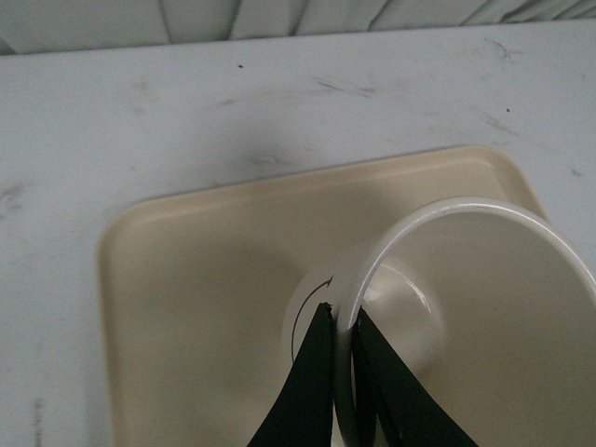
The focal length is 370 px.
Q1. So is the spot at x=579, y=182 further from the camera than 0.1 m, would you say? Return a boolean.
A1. True

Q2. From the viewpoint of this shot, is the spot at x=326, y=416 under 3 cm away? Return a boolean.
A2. False

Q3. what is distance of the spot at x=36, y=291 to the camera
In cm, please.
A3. The camera is 20.7 cm from the spot at x=36, y=291.

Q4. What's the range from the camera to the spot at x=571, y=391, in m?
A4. I'd say 0.111 m.

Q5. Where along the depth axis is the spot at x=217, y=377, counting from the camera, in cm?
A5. I'd say 20.0 cm.

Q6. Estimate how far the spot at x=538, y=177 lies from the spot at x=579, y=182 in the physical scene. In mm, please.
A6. My estimate is 36 mm.

